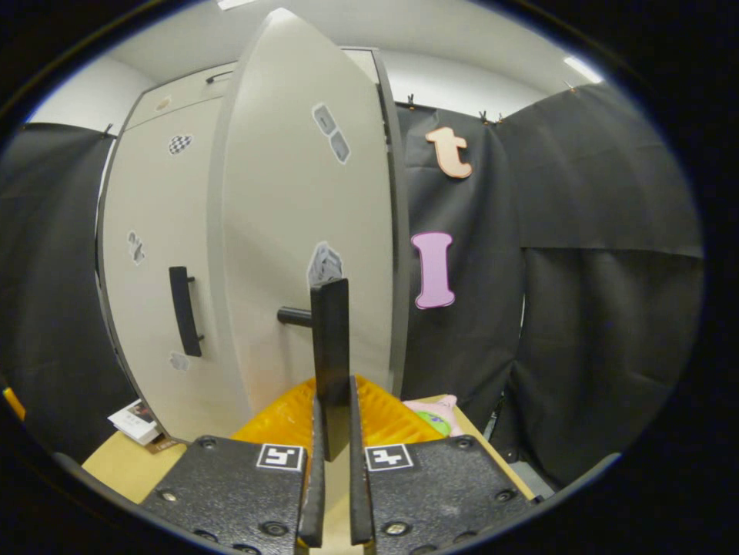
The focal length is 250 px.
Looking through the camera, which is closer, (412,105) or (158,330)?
(158,330)

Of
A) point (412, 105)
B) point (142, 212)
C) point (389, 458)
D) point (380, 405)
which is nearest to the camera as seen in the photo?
point (389, 458)

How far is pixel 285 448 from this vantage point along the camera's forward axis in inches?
2.35

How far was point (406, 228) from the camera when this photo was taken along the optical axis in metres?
0.321

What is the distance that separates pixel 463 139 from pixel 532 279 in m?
0.793

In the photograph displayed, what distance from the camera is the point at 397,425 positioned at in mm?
85

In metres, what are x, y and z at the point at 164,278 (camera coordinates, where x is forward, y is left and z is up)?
(0.276, 0.305, 0.000)

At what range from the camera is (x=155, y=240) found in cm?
26.4

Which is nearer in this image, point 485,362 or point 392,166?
point 392,166

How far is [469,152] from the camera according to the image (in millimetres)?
955

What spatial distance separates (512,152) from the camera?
94.0 centimetres

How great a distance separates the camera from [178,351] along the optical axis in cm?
29.5

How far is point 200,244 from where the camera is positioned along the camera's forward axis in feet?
0.933

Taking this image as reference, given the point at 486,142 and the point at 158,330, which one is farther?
the point at 486,142

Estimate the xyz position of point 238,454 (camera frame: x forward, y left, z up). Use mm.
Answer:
(50, 39, -64)

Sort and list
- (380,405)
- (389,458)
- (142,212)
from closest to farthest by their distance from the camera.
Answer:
(389,458) → (380,405) → (142,212)

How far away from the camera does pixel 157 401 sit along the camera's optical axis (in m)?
0.299

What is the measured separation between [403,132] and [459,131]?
312mm

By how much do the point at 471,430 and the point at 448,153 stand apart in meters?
1.177

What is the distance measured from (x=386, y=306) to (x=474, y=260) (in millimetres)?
803

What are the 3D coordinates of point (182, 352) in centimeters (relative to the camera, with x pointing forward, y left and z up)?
(29.8, 29.8, -13.9)

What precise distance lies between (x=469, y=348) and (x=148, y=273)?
1.158 meters

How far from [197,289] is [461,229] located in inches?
37.44
